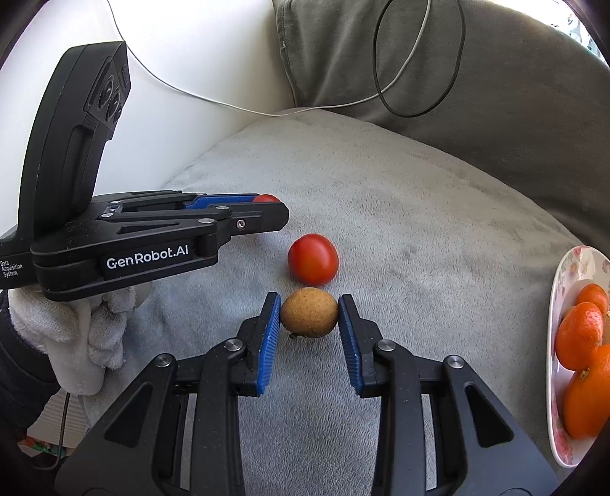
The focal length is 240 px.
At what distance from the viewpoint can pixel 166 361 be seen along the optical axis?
2.51 inches

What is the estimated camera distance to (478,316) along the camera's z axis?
4.49 inches

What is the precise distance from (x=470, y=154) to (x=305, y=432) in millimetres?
301

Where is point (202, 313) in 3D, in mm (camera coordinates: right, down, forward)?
(-72, 50, 147)

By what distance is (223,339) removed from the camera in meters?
0.133

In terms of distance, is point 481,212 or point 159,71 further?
point 159,71

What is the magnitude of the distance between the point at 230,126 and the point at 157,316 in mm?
278

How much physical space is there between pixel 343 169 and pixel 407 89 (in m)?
0.138

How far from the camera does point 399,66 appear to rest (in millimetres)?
199

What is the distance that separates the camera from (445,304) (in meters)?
0.126

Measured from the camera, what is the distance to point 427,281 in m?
0.138

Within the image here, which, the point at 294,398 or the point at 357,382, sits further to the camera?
the point at 294,398

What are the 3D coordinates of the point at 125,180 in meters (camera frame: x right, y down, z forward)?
(-0.233, -0.078, 0.229)

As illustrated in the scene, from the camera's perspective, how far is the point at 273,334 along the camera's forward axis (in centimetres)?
9.7

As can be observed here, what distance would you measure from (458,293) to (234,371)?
137 millimetres

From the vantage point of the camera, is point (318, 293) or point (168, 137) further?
point (168, 137)

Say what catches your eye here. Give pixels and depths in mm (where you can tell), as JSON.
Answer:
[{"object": "white bowl", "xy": [561, 298]}, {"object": "brown speckled fruit", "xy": [310, 318], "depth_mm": 109}]

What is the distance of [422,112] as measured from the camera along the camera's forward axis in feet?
0.726
